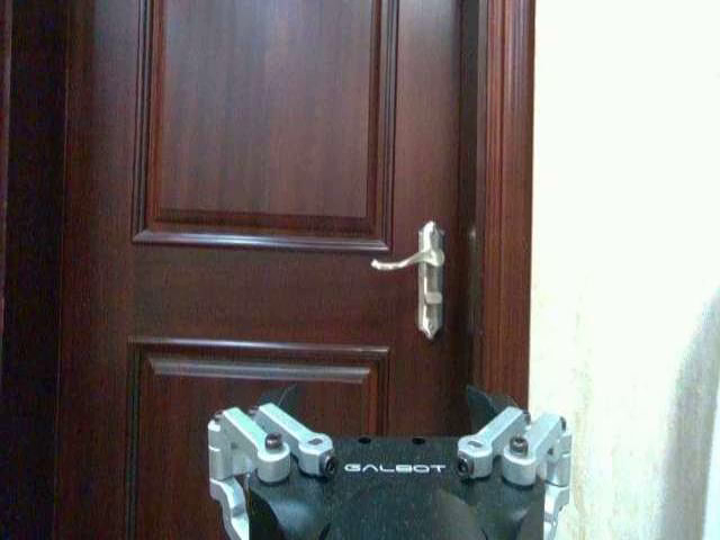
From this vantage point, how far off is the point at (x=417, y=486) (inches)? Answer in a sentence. The point at (x=417, y=486) is at a depth of 4.7in.
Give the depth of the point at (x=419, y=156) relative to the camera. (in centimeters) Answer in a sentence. The point at (x=419, y=156) appears at a camera distance of 63.3cm.
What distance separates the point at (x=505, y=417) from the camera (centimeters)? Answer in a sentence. In camera coordinates, the point at (x=505, y=417) has a depth of 14.8cm.
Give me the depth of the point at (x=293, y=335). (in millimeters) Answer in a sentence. The point at (x=293, y=335) has a depth from the camera of 625mm.
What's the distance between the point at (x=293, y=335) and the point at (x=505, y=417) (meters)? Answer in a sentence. The 3D distance between the point at (x=293, y=335) and the point at (x=505, y=417) comes to 0.512m.
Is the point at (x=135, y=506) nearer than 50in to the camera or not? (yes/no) yes
